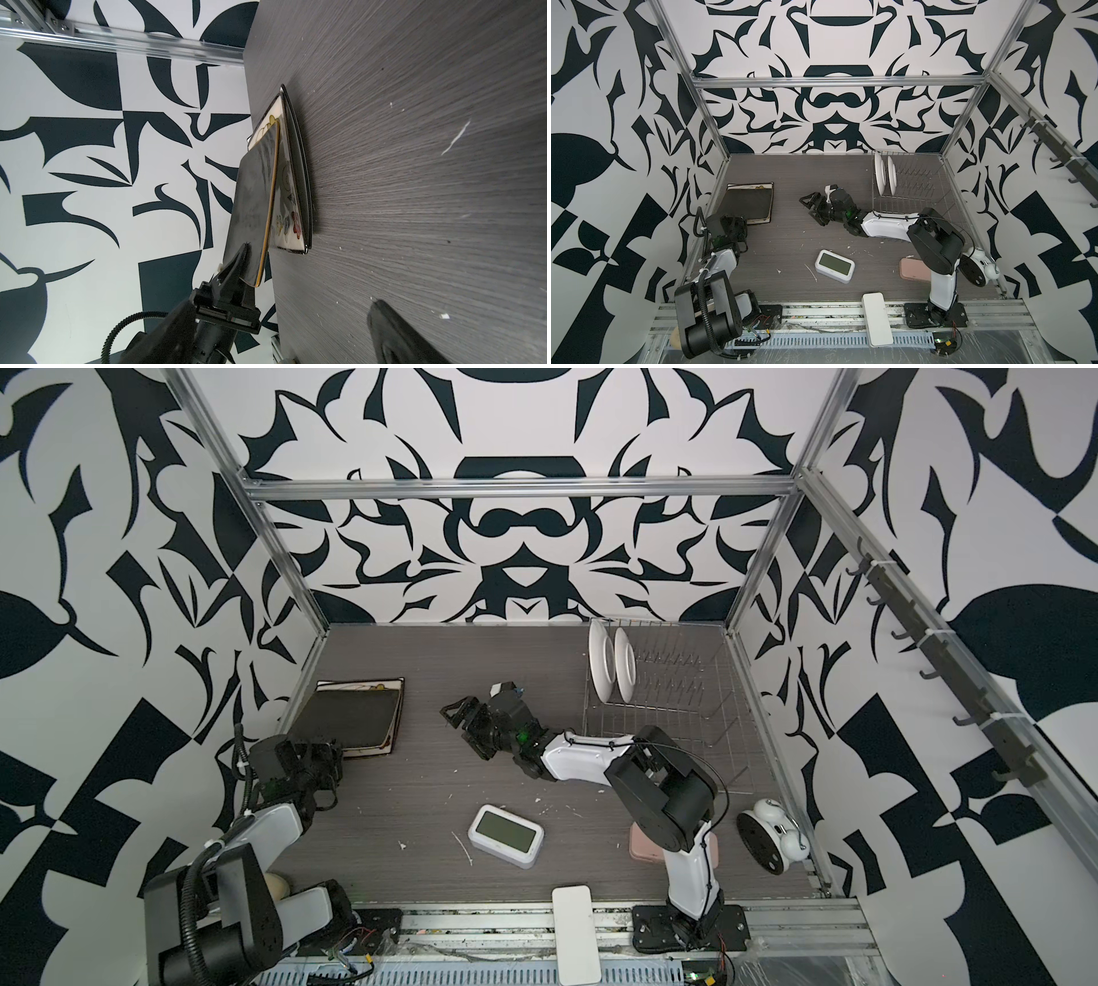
**What depth would a depth sensor at the camera report for the cream floral square plate near (287, 209)?
a: 19.1 inches
b: 13.1 inches**
b

**How far left/right must the TCP travel to sit in line with the cream floral square plate near (287, 209) (inches)?**
Right: 0.3 inches.

